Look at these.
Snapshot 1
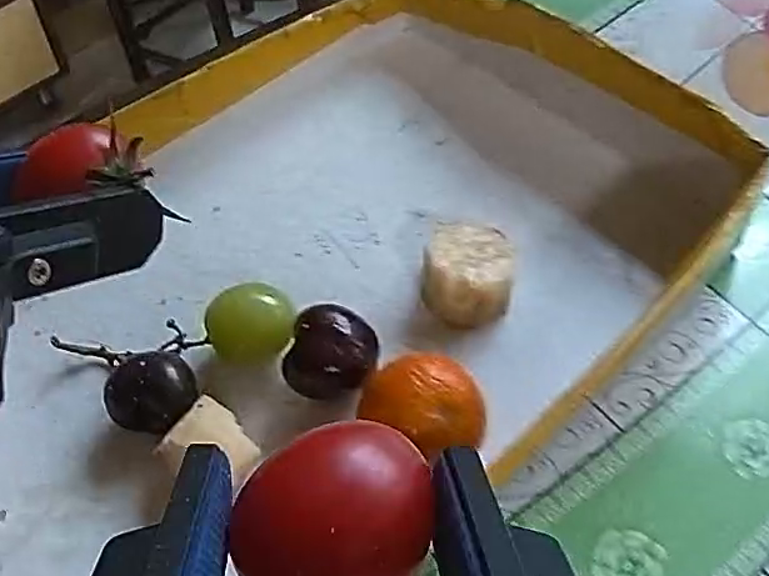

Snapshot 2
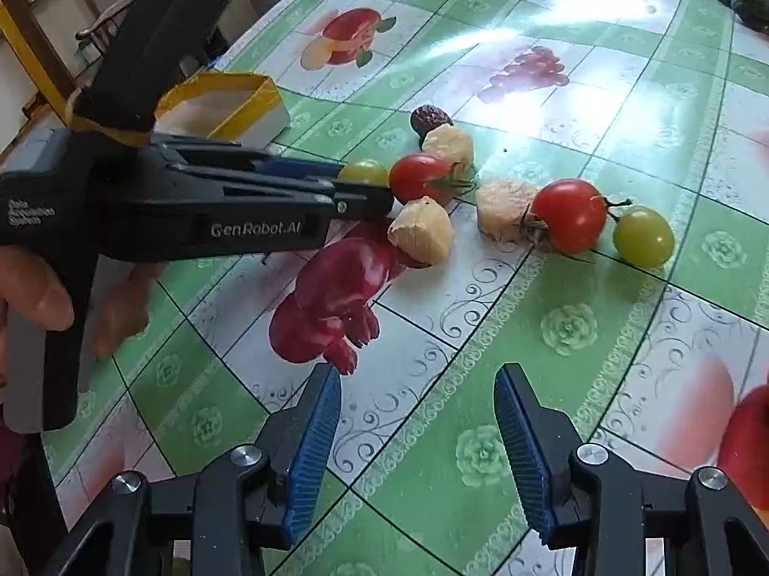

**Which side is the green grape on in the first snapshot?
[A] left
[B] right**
A

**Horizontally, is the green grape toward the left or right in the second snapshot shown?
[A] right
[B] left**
A

